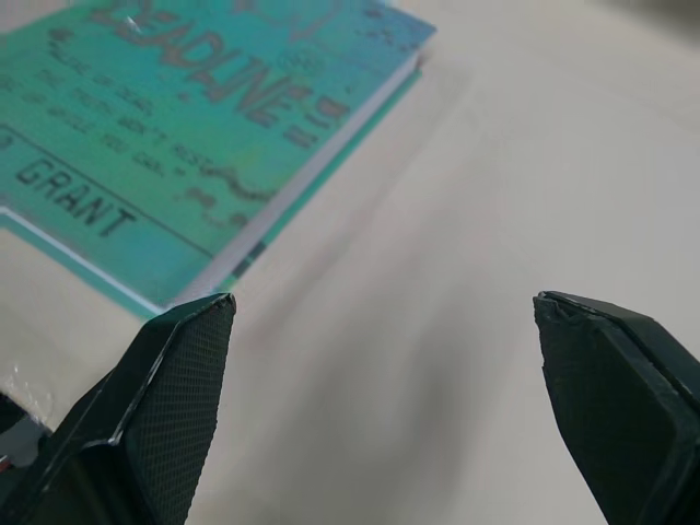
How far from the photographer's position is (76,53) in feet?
0.725

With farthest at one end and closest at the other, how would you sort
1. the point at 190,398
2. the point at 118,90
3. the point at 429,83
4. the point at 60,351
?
the point at 429,83 > the point at 118,90 > the point at 60,351 > the point at 190,398

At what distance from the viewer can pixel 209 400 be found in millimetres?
84

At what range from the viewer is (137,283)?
0.531 ft

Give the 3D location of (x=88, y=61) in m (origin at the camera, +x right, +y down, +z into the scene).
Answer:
(-0.131, -0.102, 0.219)

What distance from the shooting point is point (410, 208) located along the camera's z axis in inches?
8.87

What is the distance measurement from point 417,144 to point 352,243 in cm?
8.5

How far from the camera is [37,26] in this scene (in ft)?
0.740

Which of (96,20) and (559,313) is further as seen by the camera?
(96,20)

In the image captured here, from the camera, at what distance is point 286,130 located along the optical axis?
0.215 metres

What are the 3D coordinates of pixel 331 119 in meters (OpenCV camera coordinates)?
(-0.006, -0.073, 0.224)

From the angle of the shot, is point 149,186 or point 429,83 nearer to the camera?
point 149,186

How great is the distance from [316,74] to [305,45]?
0.029 metres

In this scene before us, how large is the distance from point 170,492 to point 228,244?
12.0 cm

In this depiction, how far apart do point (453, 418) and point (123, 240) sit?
0.480ft

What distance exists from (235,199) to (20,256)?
0.102m

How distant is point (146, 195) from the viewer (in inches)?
7.21

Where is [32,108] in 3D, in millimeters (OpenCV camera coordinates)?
(-144, -70, 198)

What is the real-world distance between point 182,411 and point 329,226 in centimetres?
15.2

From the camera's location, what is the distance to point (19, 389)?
16.1 cm

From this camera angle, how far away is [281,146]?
0.685 ft

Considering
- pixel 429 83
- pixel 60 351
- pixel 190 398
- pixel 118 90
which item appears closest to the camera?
pixel 190 398
